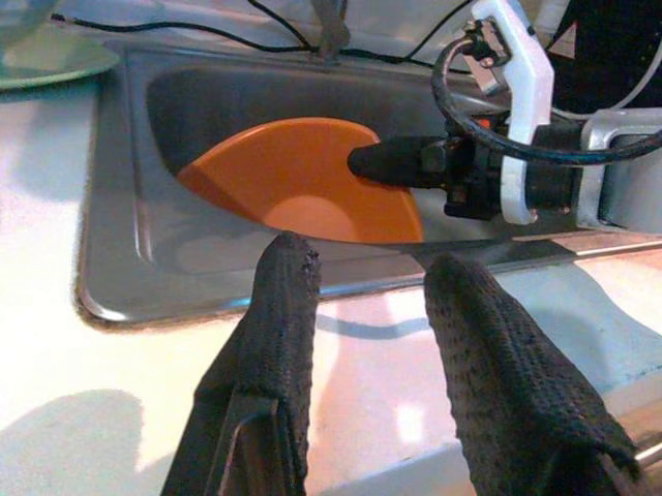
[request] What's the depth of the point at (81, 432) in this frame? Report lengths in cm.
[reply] 10.9
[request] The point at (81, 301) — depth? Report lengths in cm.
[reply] 13.9
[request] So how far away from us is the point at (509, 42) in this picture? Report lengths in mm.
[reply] 197
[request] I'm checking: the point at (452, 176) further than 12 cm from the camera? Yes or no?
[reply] yes
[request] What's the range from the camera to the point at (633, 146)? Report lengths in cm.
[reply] 15.9
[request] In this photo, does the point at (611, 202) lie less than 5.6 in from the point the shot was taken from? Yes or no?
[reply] no
